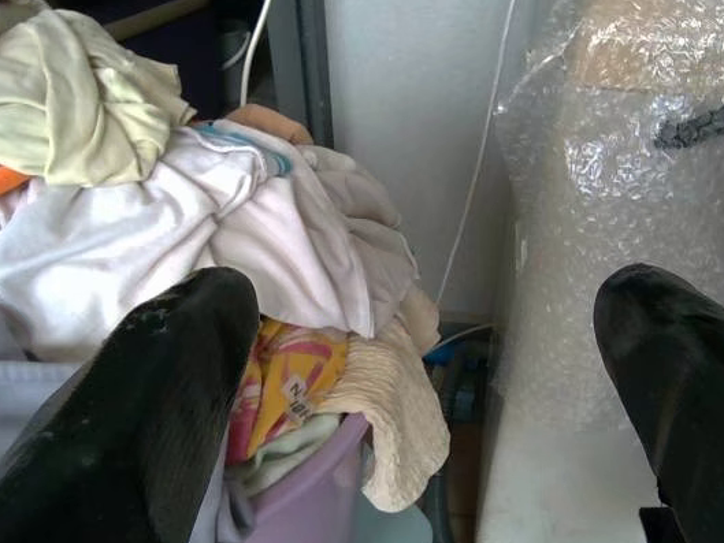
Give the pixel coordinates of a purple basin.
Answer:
[299,513]

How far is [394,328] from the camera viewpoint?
40.6cm

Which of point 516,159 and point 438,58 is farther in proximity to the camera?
point 438,58

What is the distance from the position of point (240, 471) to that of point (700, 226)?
305mm

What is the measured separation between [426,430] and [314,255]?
155 mm

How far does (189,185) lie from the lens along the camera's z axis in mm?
320

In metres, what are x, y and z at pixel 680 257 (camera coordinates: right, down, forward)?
(0.206, -0.009, 0.349)

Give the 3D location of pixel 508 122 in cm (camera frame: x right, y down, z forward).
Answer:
(9.8, -10.0, 36.8)

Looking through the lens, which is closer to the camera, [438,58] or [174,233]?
[174,233]

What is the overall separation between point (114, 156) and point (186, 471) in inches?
10.95

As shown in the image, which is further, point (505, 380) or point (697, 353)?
point (505, 380)

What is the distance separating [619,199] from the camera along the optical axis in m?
0.346

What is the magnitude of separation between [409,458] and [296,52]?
632 mm

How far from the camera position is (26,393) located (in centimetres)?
24.7

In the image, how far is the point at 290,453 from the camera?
1.012 feet

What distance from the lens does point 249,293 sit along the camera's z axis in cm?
10.6

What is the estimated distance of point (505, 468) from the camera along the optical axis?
23.08 inches

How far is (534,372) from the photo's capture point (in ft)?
1.451
